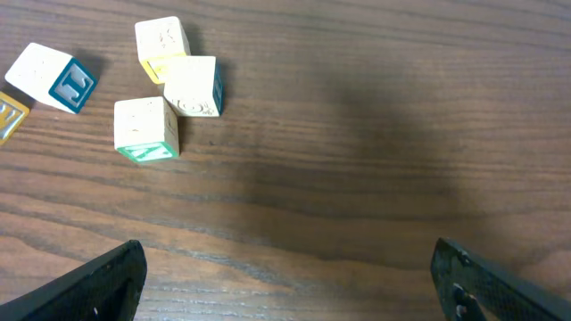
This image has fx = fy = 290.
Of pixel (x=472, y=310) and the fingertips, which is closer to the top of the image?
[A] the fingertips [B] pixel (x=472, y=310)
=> A
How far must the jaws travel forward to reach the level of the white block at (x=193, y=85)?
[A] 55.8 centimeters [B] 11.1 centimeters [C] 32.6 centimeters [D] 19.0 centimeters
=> B
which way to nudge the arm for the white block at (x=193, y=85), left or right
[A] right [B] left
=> B
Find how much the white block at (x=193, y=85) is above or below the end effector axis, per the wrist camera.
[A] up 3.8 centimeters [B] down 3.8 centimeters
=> A
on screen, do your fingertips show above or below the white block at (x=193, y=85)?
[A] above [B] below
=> B
